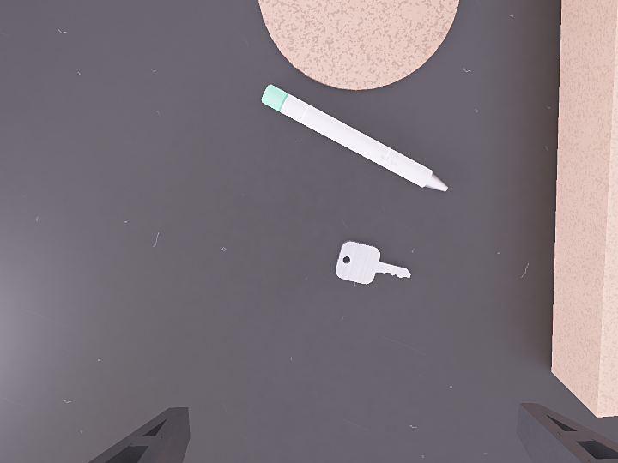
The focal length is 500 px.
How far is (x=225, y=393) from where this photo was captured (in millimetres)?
278

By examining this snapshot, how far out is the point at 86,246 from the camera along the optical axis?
259mm

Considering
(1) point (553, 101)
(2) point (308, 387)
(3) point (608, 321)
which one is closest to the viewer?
(3) point (608, 321)

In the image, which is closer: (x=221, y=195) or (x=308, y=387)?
(x=221, y=195)

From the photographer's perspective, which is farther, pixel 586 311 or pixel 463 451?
pixel 463 451

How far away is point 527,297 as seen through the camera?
0.879 ft

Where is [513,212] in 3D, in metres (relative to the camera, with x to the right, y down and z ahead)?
(0.106, -0.010, 0.258)

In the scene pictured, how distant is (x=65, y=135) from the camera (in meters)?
0.247

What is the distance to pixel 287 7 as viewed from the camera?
0.232 meters

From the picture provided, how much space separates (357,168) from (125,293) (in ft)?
0.456

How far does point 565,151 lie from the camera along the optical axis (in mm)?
243

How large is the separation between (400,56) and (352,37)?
0.081 ft

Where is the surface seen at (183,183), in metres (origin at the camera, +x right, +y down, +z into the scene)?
(-0.064, -0.024, 0.253)

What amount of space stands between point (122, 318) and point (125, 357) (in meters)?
0.023

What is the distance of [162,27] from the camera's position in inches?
9.33

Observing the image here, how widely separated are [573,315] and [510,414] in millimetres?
73

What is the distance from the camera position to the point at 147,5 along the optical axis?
0.770 ft

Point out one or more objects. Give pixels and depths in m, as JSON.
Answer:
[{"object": "pen", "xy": [352, 138], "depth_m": 0.240}, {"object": "key", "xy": [364, 263], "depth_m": 0.260}]
